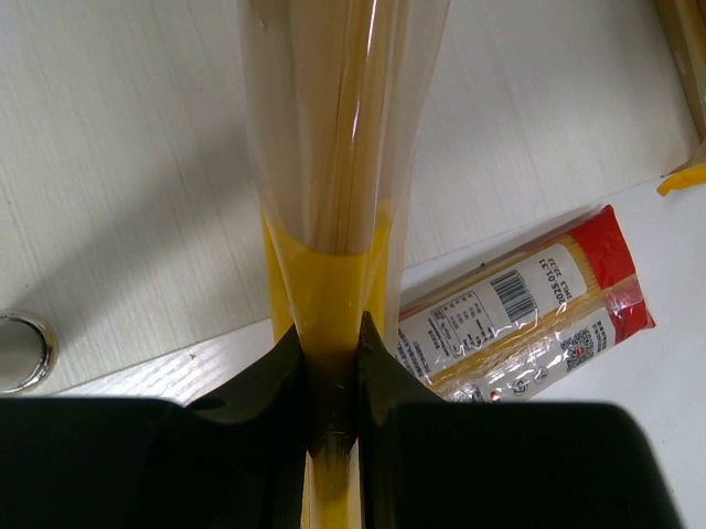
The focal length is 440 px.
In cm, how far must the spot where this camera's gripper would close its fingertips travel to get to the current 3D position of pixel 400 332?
9.8

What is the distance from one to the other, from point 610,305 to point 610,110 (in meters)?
0.12

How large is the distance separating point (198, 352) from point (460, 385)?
0.482ft

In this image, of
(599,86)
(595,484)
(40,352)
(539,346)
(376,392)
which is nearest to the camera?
(595,484)

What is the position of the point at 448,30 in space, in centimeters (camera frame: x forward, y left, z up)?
(20.8, -4.6, 11.6)

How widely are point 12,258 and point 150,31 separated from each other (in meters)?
0.10

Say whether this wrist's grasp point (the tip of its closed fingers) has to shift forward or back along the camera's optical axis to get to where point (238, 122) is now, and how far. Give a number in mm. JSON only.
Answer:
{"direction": "forward", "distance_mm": 33}

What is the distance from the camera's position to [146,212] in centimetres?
17.1

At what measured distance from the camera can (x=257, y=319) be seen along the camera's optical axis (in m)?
0.18

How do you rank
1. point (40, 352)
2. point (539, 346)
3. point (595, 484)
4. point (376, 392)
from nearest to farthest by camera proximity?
1. point (595, 484)
2. point (376, 392)
3. point (40, 352)
4. point (539, 346)

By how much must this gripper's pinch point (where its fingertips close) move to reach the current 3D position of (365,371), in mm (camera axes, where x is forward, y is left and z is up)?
(-58, -9, -5)

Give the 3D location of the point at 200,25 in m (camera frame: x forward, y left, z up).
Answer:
(0.181, 0.064, 0.102)

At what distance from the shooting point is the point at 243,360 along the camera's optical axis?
0.794 feet

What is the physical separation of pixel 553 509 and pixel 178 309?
0.17 meters

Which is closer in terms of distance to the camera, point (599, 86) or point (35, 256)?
point (35, 256)

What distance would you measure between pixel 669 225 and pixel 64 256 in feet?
1.25

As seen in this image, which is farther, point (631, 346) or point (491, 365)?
point (631, 346)

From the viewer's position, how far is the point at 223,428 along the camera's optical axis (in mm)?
45

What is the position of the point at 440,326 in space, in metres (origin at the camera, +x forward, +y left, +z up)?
(0.242, -0.049, -0.032)

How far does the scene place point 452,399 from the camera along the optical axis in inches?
9.57

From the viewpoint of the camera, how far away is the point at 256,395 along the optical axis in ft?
0.26

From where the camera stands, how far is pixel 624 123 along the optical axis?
23.0 cm

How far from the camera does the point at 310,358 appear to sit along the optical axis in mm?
106

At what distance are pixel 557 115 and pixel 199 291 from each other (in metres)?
0.19

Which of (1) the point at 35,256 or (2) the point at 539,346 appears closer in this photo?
(1) the point at 35,256

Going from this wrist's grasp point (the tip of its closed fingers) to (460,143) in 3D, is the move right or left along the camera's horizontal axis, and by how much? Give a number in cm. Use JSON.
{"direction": "right", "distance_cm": 5.7}

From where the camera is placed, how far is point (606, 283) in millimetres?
271
